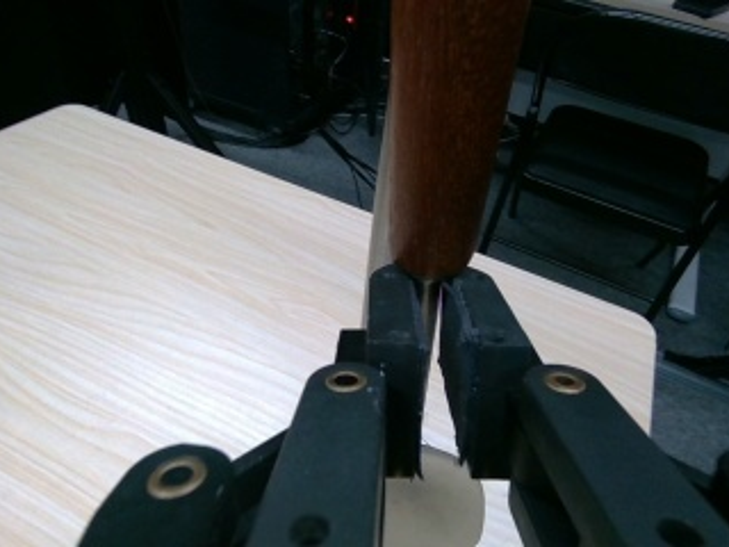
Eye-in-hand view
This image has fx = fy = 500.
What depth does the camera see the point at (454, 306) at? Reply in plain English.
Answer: Around 9.0cm.
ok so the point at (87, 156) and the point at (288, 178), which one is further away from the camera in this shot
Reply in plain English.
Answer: The point at (288, 178) is the farther one.
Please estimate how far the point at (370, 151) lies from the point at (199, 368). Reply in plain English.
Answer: Estimated: 151.1cm.
